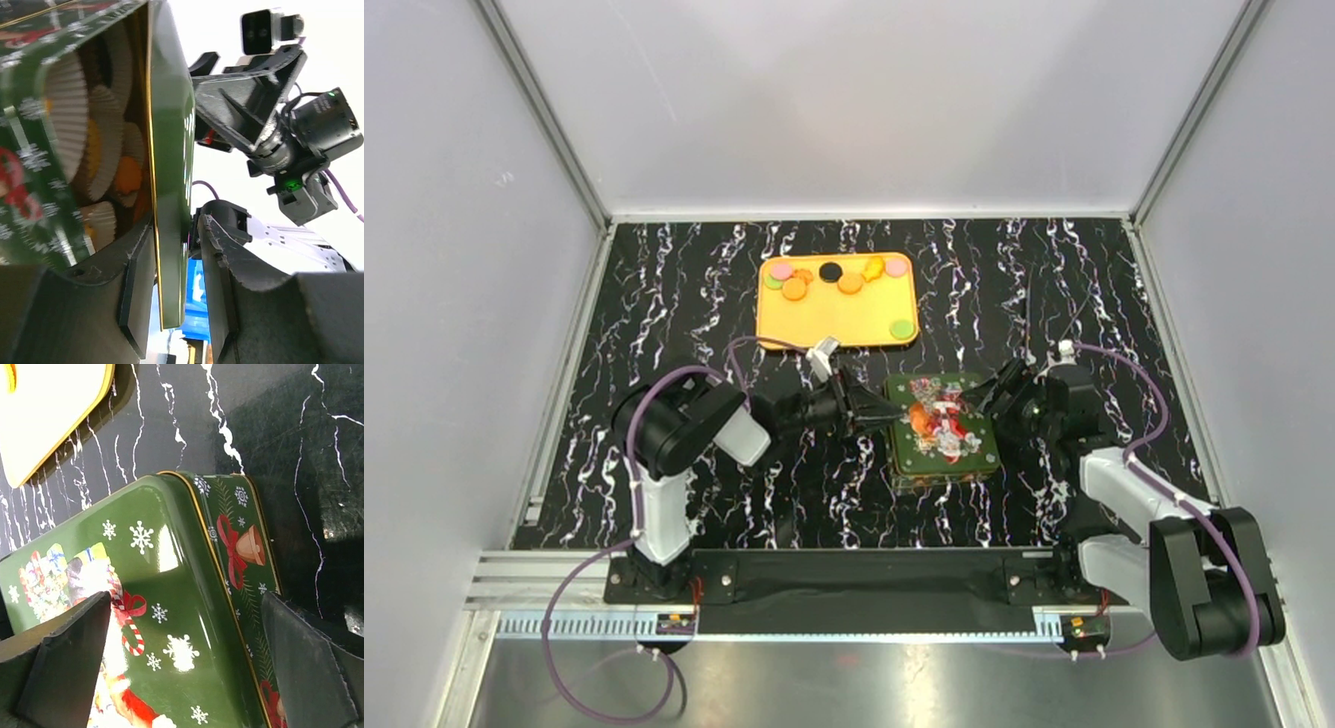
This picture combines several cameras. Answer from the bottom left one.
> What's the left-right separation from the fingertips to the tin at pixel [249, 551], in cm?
It's 3.1 centimeters to the right.
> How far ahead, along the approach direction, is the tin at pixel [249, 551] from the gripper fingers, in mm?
18 millimeters.
